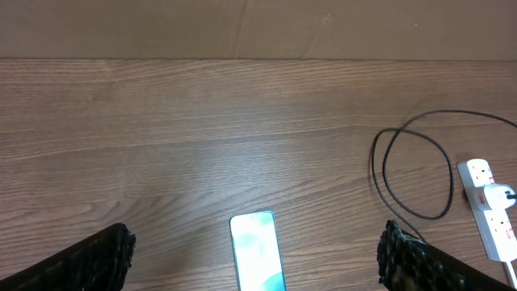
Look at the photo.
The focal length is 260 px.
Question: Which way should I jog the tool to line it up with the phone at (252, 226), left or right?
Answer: Left.

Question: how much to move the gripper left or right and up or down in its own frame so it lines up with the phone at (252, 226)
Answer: Left by 12 mm and down by 245 mm.

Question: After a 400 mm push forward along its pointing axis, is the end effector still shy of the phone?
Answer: No.

